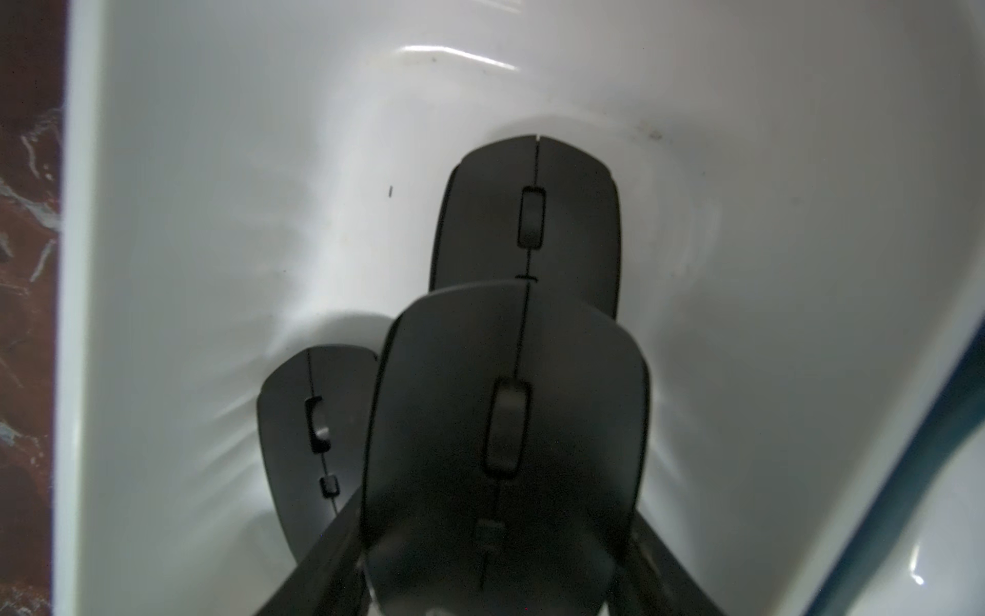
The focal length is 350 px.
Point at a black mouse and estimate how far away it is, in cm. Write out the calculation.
Pixel: (508, 443)
Opposite edges: (367, 443), (643, 457)
Apparent size = √((643 − 367)² + (457 − 443)²) = 276 px
Physical size ≈ 5.4 cm
Depth = focal length × physical size ÷ apparent size = 350 × 5.4 ÷ 276 = 6.8 cm
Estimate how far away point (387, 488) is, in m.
0.069
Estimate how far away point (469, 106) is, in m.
0.115
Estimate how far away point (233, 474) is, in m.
0.132
